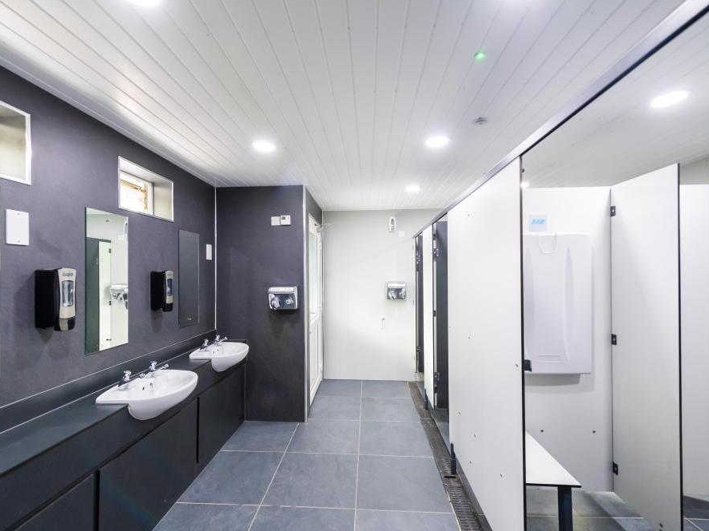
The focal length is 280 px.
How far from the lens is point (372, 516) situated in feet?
6.36

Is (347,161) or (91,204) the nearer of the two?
(91,204)

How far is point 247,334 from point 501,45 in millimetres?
3266

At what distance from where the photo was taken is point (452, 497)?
2.09 meters

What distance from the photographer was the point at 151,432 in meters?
1.83

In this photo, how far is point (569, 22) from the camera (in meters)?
1.10

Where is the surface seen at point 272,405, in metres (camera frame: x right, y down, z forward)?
(-0.95, 1.62, 3.18)

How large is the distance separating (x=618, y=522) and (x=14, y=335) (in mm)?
3732

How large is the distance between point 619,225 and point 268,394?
353 cm

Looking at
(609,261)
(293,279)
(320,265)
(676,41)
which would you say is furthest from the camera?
(320,265)

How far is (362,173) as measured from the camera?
112 inches

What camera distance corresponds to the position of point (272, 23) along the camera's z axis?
1.09 metres

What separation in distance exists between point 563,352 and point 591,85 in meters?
1.69

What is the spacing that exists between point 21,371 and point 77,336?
30 cm

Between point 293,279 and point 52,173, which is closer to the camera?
point 52,173

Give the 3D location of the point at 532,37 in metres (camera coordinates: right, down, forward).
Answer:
(0.74, -0.95, 1.16)

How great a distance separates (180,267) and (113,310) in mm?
766

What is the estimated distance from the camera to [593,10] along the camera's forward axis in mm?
1047

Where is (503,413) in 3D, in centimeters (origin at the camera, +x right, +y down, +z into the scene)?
(76, 76, 143)

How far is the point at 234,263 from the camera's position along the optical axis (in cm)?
324

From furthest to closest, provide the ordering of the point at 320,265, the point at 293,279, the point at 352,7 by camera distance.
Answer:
1. the point at 320,265
2. the point at 293,279
3. the point at 352,7

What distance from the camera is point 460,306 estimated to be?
7.01ft

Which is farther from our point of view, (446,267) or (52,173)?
(446,267)
